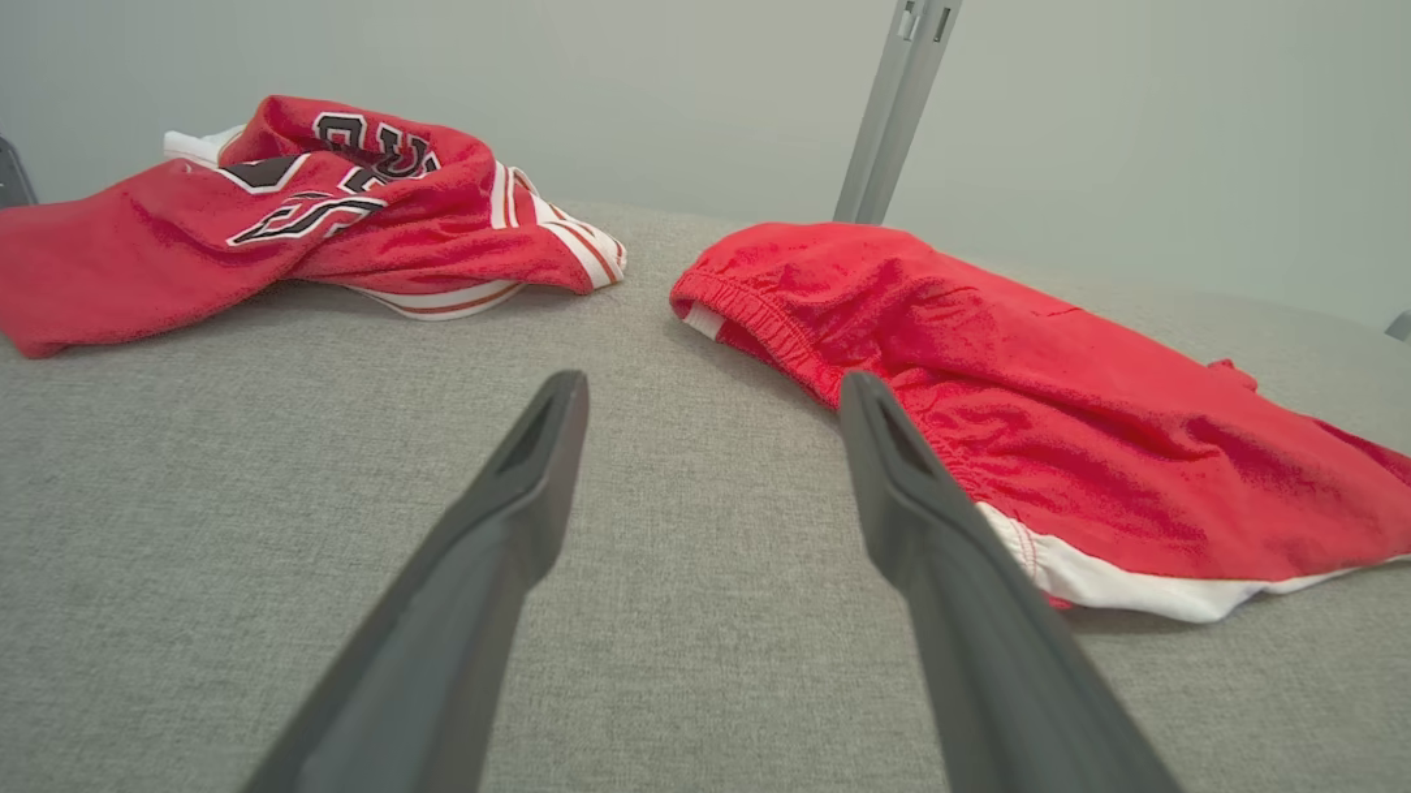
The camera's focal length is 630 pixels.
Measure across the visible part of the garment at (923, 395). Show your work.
Real size ≈ 30.2 cm
Edge pixels: (671, 295), (1355, 567)
Apparent size = √((1355 - 671)² + (567 - 295)²) = 736 px
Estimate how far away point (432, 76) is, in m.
0.620
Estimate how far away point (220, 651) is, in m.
0.164
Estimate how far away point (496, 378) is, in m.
0.257
